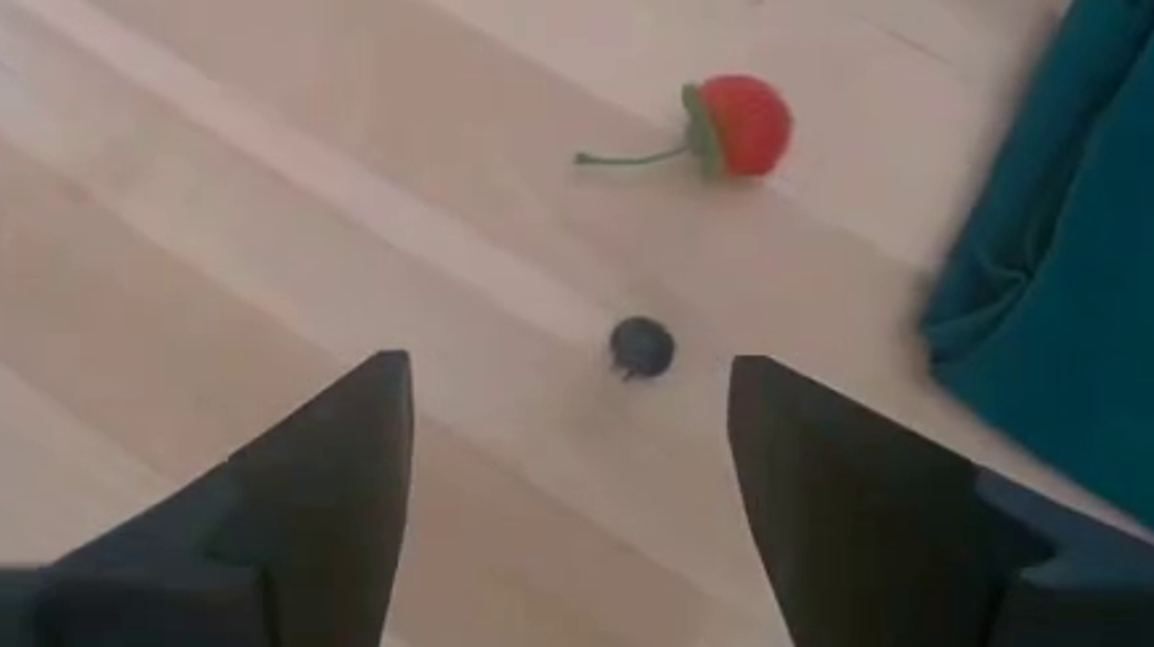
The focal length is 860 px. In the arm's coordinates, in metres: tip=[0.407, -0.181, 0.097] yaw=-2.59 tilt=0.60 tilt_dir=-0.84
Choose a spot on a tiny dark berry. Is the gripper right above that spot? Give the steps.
Tiny dark berry: at (643, 343)
Where the gripper would land: (596, 429)
Error right in the image ~ 0.012 m
Error up in the image ~ 0.020 m
Image right, in the arm's axes = (cos(yaw), sin(yaw)) = (cos(-2.59), sin(-2.59)) = (-0.852, -0.524)
Image up, in the arm's axes = (-sin(yaw), cos(yaw)) = (0.524, -0.852)
Move = error right * image right + error up * image up = 0.012 * (-0.852, -0.524) + 0.020 * (0.524, -0.852) = (0.000, -0.023) m
Goal = tip + move = (0.407, -0.181) + (0.000, -0.023) = (0.407, -0.204) m
Length of the move = sqrt(0.000**2 + (-0.023)**2) = 0.023 m
Lined up (within 0.02 m)? 0.023 >= 0.02, so no
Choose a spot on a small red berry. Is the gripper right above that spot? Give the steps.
Small red berry: at (736, 139)
Where the gripper would land: (596, 429)
Error right in the image ~ 0.036 m
Error up in the image ~ 0.068 m
Image right, in the arm's axes = (cos(yaw), sin(yaw)) = (cos(-2.59), sin(-2.59)) = (-0.852, -0.524)
Image up, in the arm's axes = (-sin(yaw), cos(yaw)) = (0.524, -0.852)
Move = error right * image right + error up * image up = 0.036 * (-0.852, -0.524) + 0.068 * (0.524, -0.852) = (0.005, -0.077) m
Goal = tip + move = (0.407, -0.181) + (0.005, -0.077) = (0.412, -0.258) m
Length of the move = sqrt(0.005**2 + (-0.077)**2) = 0.077 m
Lined up (within 0.02 m)? 0.077 >= 0.02, so no
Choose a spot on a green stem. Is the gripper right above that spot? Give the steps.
Green stem: at (584, 157)
Where the gripper would land: (596, 429)
Error right in the image ~ -0.002 m
Error up in the image ~ 0.068 m
Image right, in the arm's axes = (cos(yaw), sin(yaw)) = (cos(-2.59), sin(-2.59)) = (-0.852, -0.524)
Image up, in the arm's axes = (-sin(yaw), cos(yaw)) = (0.524, -0.852)
Move = error right * image right + error up * image up = -0.002 * (-0.852, -0.524) + 0.068 * (0.524, -0.852) = (0.037, -0.057) m
Goal = tip + move = (0.407, -0.181) + (0.037, -0.057) = (0.444, -0.238) m
Length of the move = sqrt(0.037**2 + (-0.057)**2) = 0.068 m
Lined up (within 0.02 m)? 0.068 >= 0.02, so no
